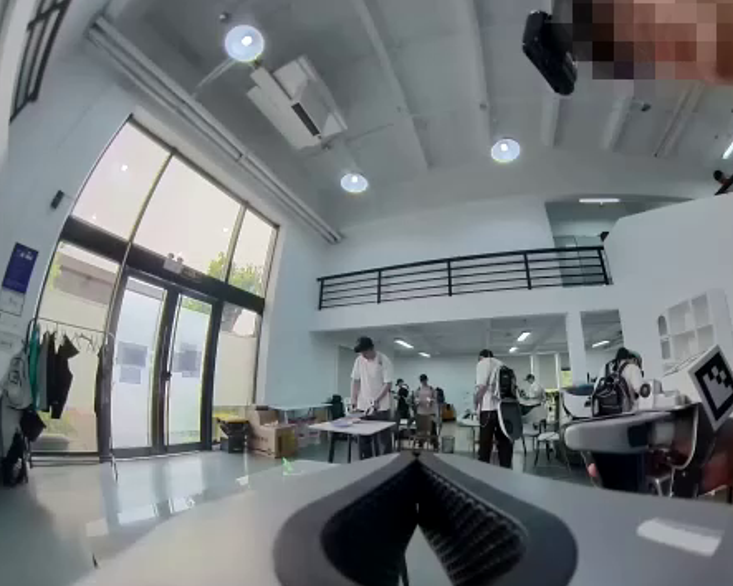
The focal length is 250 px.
Question: Could you tell me how far apart the spot at (x=214, y=449) and the spot at (x=454, y=177) really are?
Answer: 6.92 m

Question: So how far away from us is the spot at (x=210, y=249) in this picture?
Answer: 3.96 m

Question: For this image, is the camera closer to the spot at (x=215, y=278) or not, when compared with the spot at (x=434, y=268)? Yes or no?
Answer: yes

Question: I'm trying to tell which is farther from the camera, the spot at (x=214, y=449) or the spot at (x=366, y=282).
Answer: the spot at (x=366, y=282)

Question: Which is closest to the camera between the spot at (x=454, y=177) and the spot at (x=199, y=444)?
Answer: the spot at (x=199, y=444)

Question: The spot at (x=210, y=249) from the spot at (x=199, y=444), distance?
Answer: 3.01 m

